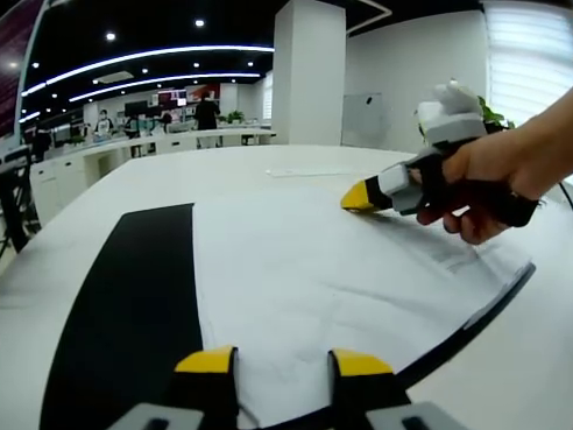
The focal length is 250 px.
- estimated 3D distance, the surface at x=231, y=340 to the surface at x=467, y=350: 15.1 centimetres.
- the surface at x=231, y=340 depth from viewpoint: 12.1 centimetres.
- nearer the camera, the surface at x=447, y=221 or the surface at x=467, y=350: The surface at x=467, y=350.
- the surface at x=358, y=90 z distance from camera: 338.2 centimetres.
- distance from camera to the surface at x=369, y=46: 298.6 centimetres.
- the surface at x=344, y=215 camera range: 28.6 centimetres.
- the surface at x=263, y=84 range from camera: 622.2 centimetres.
